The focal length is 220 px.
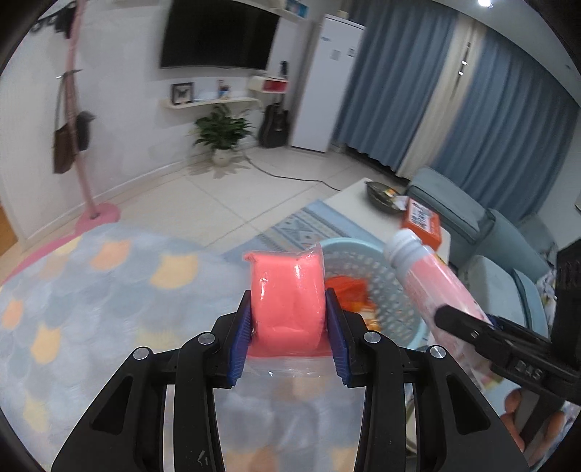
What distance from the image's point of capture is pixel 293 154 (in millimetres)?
2409

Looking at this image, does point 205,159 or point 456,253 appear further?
point 205,159

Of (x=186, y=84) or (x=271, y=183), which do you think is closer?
(x=186, y=84)

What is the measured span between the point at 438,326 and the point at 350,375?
0.368ft

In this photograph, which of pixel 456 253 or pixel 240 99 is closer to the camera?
pixel 456 253

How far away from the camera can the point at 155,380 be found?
0.183 feet

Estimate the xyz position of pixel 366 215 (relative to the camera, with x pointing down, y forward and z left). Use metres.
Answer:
(-0.127, 1.041, -0.368)

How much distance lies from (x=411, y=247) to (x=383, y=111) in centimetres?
268.6

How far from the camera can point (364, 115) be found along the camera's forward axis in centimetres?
229.1

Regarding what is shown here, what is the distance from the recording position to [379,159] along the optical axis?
98.78 inches

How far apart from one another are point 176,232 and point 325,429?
4.268ft

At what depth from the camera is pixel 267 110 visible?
212.8 centimetres

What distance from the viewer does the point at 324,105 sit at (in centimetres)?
213.2

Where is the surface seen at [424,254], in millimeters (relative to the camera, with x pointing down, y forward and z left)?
(11, 163, -111)

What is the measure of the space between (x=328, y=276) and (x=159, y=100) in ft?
5.409

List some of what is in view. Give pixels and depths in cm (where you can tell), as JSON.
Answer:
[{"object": "bottle", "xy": [435, 283], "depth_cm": 14.5}, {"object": "scale-pattern cloth", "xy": [90, 308]}, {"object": "pink plastic-wrapped packet", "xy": [287, 294], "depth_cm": 10.3}, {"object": "blue-grey sofa", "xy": [483, 232], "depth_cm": 125.3}, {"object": "light blue perforated basket", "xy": [385, 290], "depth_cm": 47.2}]

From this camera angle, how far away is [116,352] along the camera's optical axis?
5.56 inches

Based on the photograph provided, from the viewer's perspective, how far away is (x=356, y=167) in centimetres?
257.7
